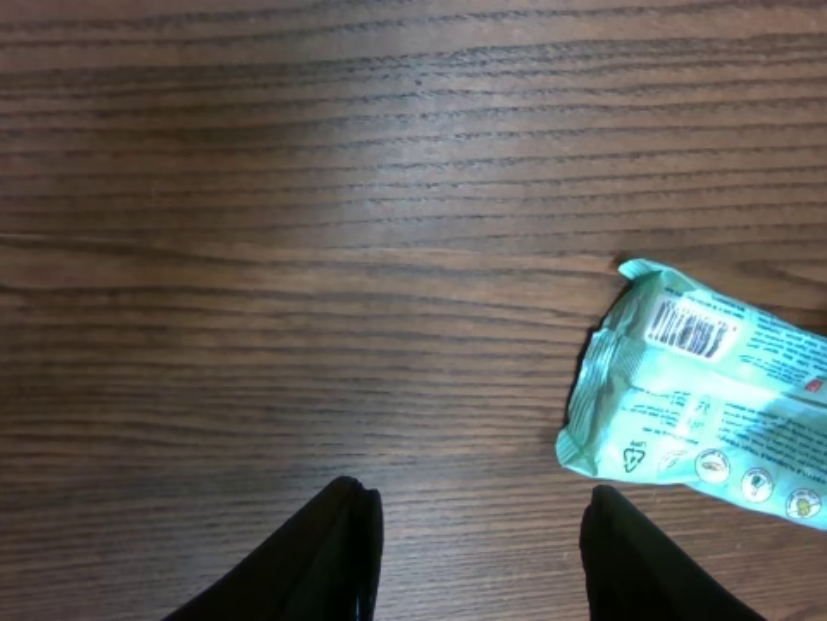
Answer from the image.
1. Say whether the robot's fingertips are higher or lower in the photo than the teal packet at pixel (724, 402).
Lower.
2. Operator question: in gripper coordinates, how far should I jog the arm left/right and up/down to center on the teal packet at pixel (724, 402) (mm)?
88 mm to the right; 42 mm down.
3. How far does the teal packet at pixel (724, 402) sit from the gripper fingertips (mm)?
133 mm.
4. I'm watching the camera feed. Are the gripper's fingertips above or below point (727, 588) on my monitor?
Above.
